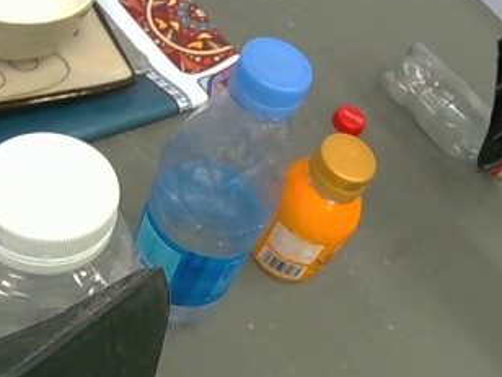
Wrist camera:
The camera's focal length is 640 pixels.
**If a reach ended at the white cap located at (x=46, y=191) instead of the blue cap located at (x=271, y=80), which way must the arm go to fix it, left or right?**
Right.

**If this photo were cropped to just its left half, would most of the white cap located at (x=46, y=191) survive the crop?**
Yes.

